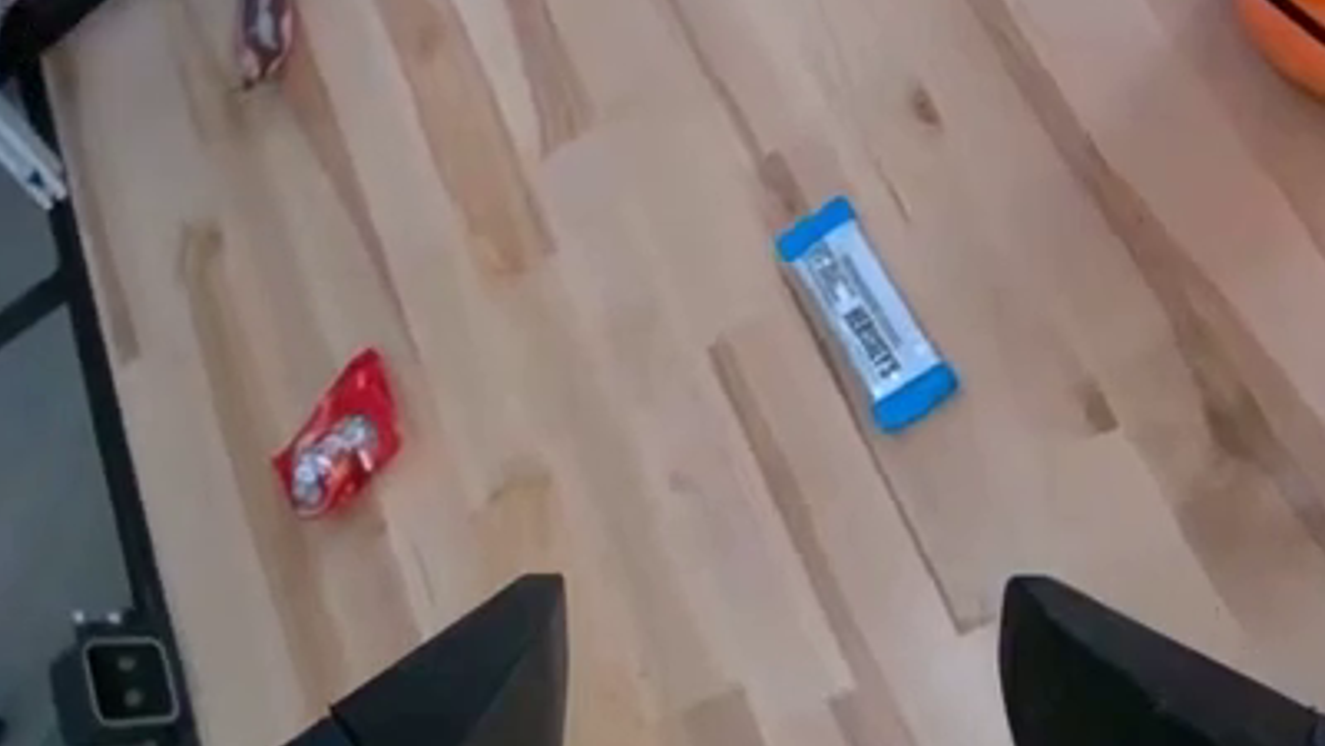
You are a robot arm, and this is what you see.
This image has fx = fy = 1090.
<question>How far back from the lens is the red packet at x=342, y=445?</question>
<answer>Its depth is about 51.5 cm.</answer>
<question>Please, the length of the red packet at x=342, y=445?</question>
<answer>Approximately 7.2 cm.</answer>
